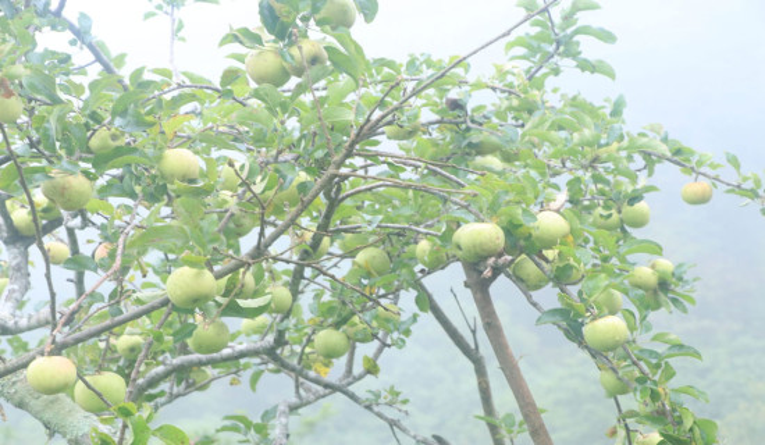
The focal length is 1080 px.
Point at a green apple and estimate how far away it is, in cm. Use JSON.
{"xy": [50, 374], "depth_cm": 137.0}
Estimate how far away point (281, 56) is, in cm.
148.9
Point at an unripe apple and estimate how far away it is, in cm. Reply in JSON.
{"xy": [103, 387], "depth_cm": 160.9}
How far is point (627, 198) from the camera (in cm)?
203.4
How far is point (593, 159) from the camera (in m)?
2.012
